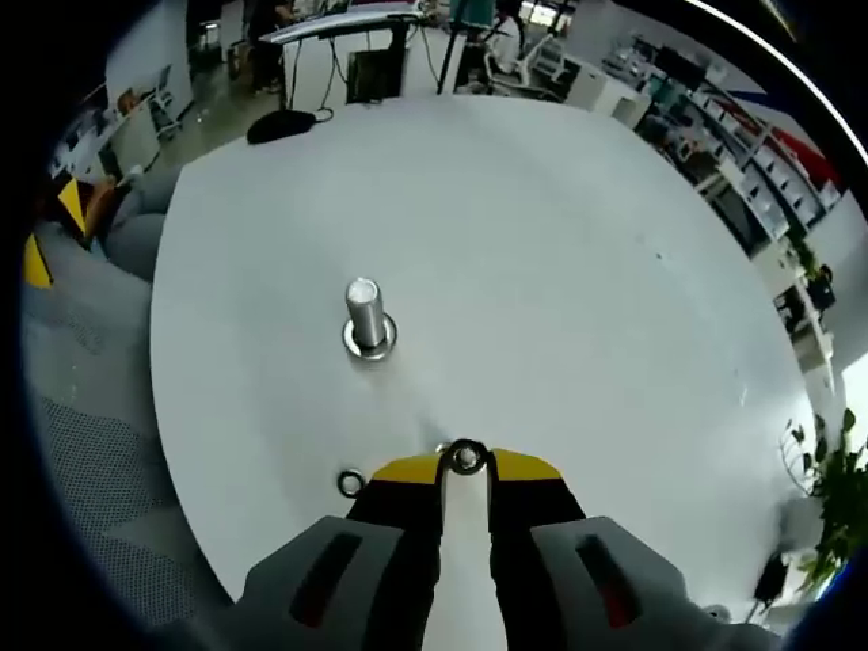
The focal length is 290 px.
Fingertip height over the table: 0.055 m.
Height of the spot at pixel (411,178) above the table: 0.000 m.
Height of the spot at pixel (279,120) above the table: 0.024 m.
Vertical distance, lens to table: 0.190 m.
